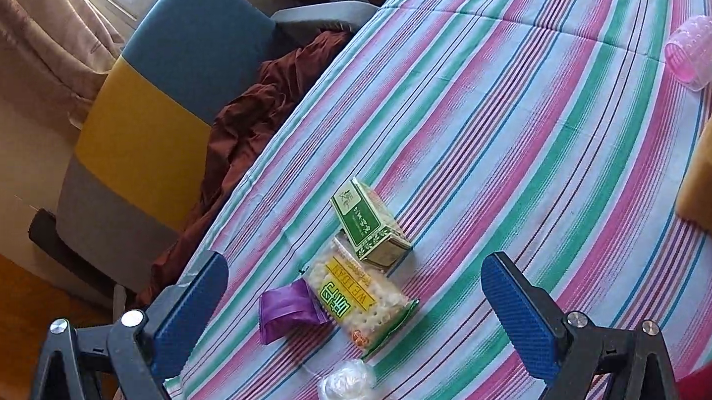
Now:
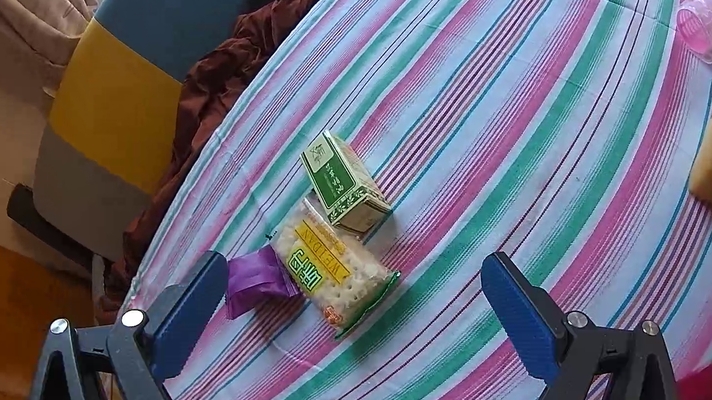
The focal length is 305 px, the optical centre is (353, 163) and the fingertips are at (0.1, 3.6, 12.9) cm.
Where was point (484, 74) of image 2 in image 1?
[492, 123]
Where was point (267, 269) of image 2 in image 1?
[299, 299]
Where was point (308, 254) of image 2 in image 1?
[338, 286]
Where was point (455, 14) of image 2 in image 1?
[465, 67]
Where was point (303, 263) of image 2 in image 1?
[333, 294]
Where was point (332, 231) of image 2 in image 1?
[360, 265]
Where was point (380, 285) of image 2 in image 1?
[402, 311]
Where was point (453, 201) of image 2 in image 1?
[465, 237]
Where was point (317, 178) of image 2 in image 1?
[346, 220]
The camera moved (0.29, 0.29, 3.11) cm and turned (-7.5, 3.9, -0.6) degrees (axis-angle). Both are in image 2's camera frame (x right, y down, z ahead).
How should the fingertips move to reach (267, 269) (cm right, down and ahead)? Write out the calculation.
Same point in image 1: (299, 299)
Lens distortion: too large to triangulate
Depth ≈ 22.0 cm
Right of the camera ≈ -6.6 cm
Down from the camera ≈ 8.2 cm
Offset = (right, down, depth) - fingertips = (-6.6, 8.2, 22.0) - (0.1, 3.6, 12.9) = (-6.7, 4.6, 9.1) cm
Is that point where the fingertips would close? no
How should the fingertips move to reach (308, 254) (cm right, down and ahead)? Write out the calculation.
Same point in image 1: (338, 286)
Lens distortion: too large to triangulate
Depth ≈ 20.1 cm
Right of the camera ≈ -3.0 cm
Down from the camera ≈ 6.2 cm
Offset = (right, down, depth) - fingertips = (-3.0, 6.2, 20.1) - (0.1, 3.6, 12.9) = (-3.1, 2.6, 7.2) cm
Is that point where the fingertips would close? no
